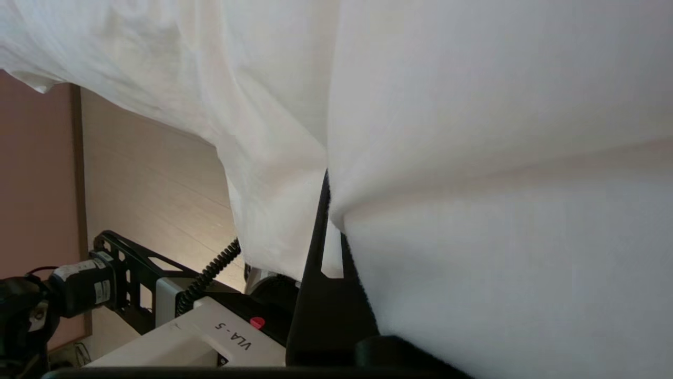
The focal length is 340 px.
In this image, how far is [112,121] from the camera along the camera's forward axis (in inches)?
58.41

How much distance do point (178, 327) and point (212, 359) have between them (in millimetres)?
59

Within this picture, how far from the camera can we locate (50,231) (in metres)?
1.652

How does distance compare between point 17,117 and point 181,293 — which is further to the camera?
point 17,117

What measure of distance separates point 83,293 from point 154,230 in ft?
3.358

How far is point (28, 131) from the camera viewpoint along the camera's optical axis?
1.476 metres

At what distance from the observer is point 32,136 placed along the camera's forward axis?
149.2 cm

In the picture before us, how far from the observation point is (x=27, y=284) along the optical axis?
0.501 meters

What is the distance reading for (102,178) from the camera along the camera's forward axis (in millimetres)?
1633

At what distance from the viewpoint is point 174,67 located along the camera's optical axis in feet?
0.977

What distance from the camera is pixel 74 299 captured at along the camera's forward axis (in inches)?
20.81

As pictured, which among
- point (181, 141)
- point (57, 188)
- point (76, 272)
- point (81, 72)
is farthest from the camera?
point (57, 188)

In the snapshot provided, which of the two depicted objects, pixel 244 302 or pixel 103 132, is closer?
pixel 244 302

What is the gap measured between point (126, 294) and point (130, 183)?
3.596ft

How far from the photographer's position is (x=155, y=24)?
252 millimetres

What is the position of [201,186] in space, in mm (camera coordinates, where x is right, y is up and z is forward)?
(-499, 11, 1244)

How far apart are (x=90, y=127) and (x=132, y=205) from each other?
43.7 cm

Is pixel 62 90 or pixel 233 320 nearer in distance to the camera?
pixel 233 320

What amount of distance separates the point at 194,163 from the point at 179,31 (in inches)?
42.19

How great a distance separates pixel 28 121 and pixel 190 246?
0.920 meters

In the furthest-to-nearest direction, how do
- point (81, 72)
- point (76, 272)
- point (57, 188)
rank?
point (57, 188) → point (76, 272) → point (81, 72)

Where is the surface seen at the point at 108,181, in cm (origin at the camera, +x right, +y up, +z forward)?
(-109.4, 3.9, 160.9)

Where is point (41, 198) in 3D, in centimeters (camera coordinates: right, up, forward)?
(-139.6, -4.4, 158.6)
